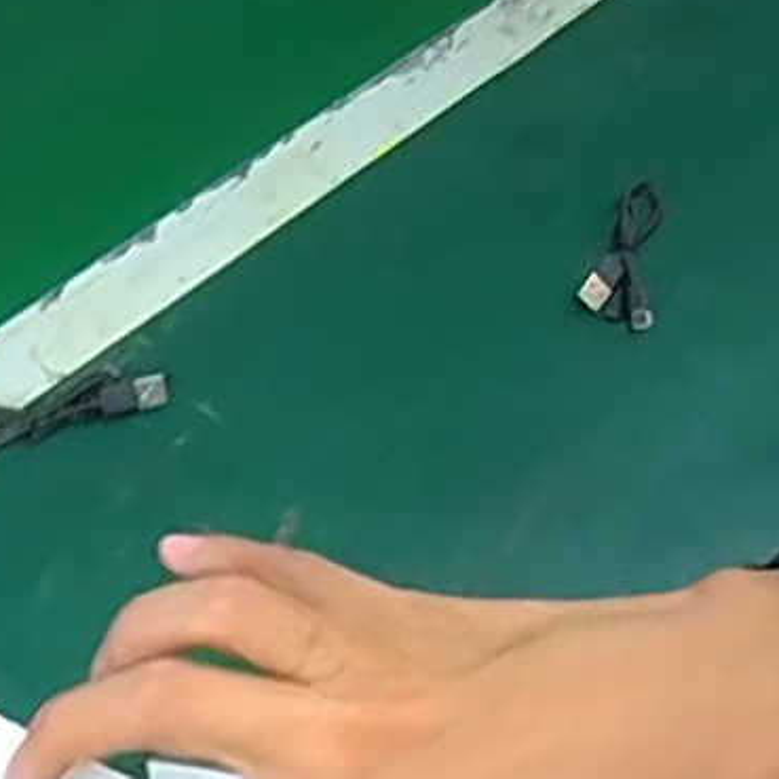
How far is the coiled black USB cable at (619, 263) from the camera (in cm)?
60.9
